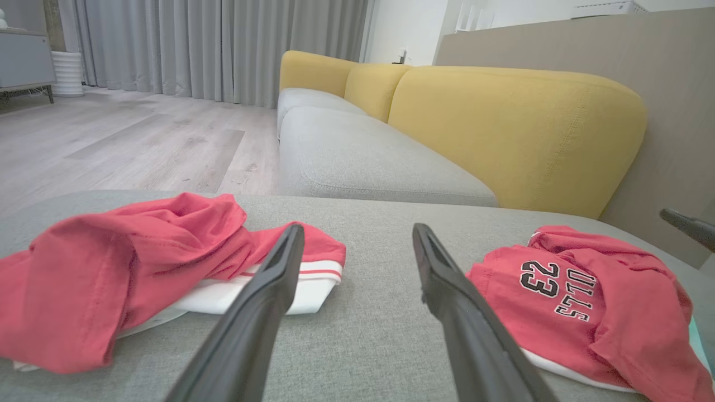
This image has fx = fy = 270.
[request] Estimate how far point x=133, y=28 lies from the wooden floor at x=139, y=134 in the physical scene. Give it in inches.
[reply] 77.7 in
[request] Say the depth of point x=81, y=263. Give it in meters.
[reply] 0.155 m
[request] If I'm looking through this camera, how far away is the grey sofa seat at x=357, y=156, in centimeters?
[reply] 73.0 cm
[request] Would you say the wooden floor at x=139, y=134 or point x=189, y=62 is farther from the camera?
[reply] point x=189, y=62
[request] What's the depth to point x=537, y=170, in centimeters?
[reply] 71.5 cm
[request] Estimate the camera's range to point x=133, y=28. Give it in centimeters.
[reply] 267.6 cm
